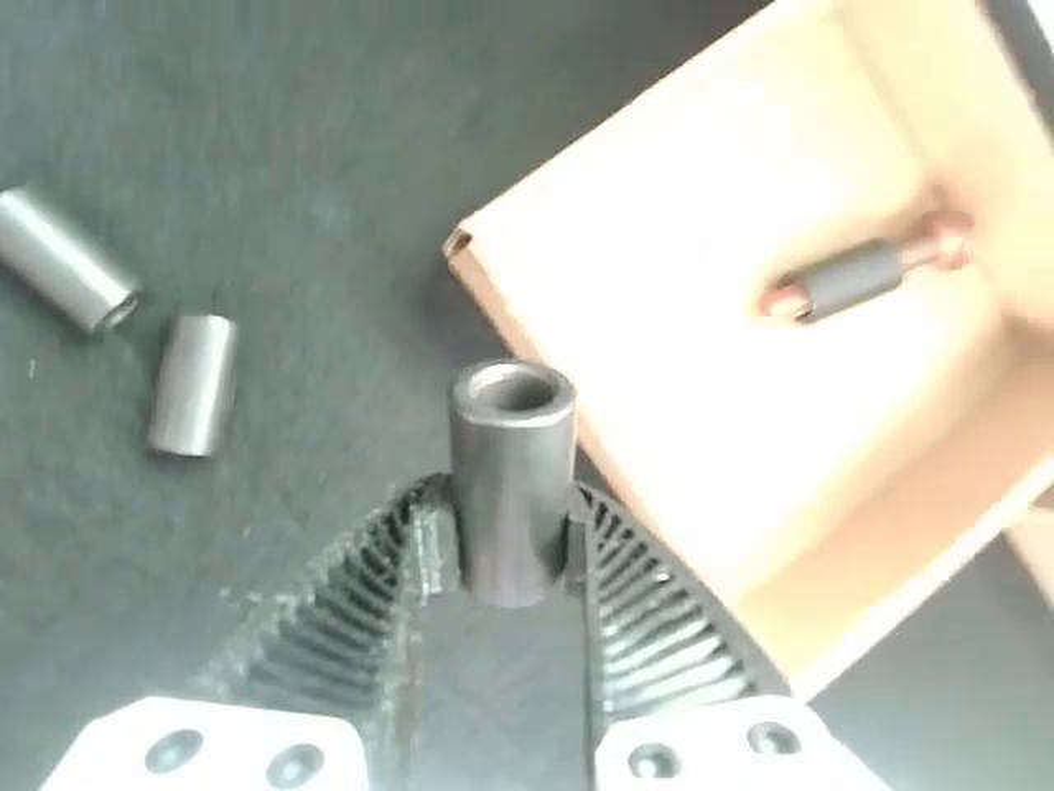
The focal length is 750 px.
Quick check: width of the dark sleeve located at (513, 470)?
1.9 cm
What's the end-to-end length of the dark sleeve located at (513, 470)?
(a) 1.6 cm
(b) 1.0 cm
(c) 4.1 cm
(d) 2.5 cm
(c)
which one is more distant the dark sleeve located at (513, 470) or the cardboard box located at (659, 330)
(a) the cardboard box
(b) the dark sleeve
(a)
